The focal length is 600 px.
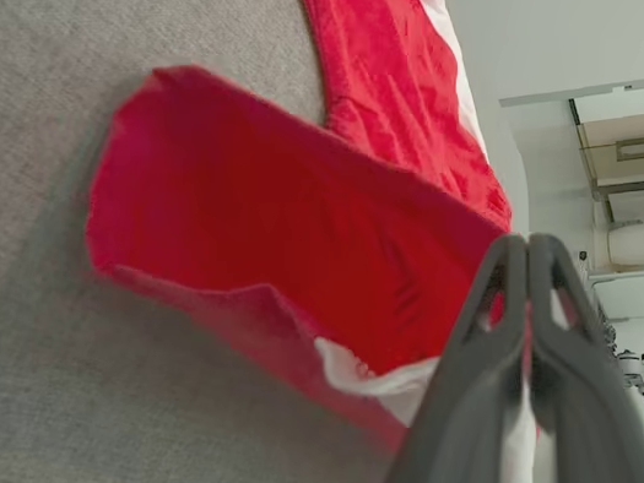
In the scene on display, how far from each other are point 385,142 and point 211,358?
125mm

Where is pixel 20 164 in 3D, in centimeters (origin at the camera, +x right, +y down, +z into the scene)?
(-6.9, -1.8, 16.5)

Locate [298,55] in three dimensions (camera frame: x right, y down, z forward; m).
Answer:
(-0.008, -0.075, 0.252)

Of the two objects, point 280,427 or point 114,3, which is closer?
point 114,3

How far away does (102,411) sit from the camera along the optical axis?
193 millimetres

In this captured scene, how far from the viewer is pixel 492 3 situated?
32.58 inches

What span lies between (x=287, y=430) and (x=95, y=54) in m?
0.16

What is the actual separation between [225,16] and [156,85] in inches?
1.68

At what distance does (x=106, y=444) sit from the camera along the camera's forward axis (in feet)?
0.64

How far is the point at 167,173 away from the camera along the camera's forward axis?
7.65 inches

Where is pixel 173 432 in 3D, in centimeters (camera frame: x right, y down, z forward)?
(-4.5, 6.1, 21.4)

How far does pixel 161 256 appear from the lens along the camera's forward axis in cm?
19.1

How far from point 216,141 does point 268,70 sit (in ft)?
0.17

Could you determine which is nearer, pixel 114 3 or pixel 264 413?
pixel 114 3

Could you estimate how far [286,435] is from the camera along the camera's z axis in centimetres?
26.3

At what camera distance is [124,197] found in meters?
0.18

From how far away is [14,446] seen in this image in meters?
0.17

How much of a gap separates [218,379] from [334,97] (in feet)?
0.41

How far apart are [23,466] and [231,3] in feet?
0.50

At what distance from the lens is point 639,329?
3929mm

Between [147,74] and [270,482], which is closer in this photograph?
[147,74]
